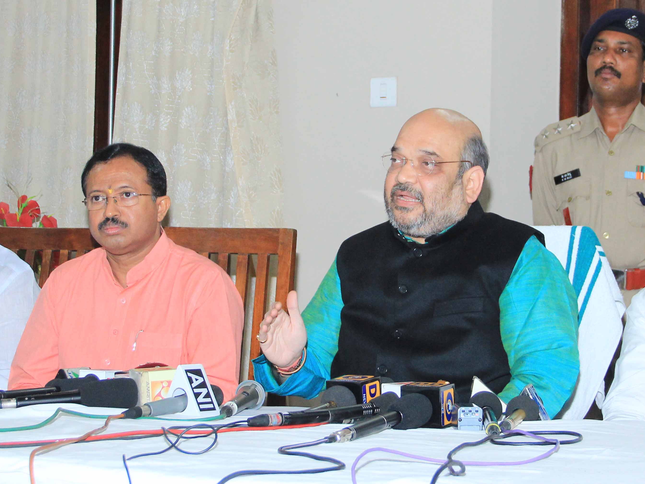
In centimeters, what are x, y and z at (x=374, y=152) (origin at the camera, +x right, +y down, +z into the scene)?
(21, -36, 326)

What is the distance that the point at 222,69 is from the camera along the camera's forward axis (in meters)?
3.56

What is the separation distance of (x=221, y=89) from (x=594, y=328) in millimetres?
2135

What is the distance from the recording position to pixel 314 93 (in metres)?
3.40

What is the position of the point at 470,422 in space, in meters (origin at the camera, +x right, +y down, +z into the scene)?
(0.23, 0.28, 1.29)

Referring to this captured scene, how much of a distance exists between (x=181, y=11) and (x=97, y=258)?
1704 millimetres

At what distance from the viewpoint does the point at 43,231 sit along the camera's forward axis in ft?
8.15

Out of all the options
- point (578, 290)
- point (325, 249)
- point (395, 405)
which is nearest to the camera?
point (395, 405)

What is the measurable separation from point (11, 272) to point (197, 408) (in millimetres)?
1227

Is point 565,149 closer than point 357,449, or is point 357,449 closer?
point 357,449

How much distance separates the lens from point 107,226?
86.8 inches

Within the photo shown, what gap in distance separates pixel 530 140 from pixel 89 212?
1.78 metres

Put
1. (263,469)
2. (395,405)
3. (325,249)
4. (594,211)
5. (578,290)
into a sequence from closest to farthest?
(263,469), (395,405), (578,290), (594,211), (325,249)

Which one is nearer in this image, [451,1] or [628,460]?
[628,460]

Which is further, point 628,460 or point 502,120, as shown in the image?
point 502,120

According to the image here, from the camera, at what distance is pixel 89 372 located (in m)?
1.57

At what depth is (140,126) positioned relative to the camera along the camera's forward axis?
3.68 m

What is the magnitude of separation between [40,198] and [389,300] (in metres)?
2.54

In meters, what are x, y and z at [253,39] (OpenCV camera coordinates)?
(-0.29, -0.85, 3.46)

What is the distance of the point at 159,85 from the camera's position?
3675 millimetres

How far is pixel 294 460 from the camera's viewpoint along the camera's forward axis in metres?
1.04

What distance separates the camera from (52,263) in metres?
2.52

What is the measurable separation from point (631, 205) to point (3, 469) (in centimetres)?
230
